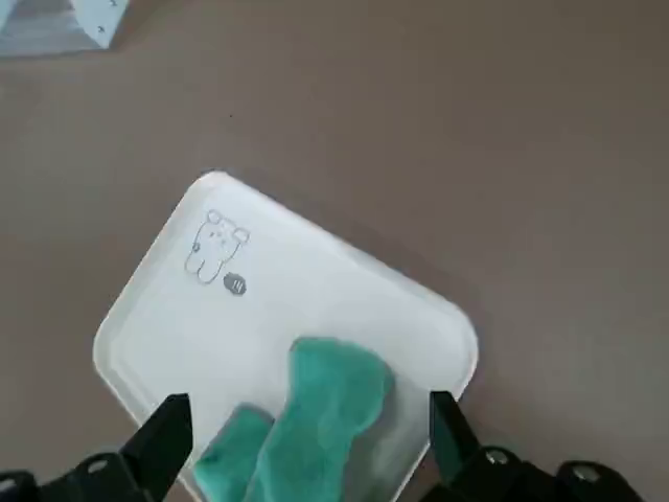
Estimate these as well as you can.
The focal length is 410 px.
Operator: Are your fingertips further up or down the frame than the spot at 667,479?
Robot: up
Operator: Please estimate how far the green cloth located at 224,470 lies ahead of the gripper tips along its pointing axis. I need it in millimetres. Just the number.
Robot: 108
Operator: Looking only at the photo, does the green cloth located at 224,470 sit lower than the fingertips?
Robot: yes
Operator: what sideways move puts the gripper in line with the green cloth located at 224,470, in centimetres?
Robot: 6.9 left
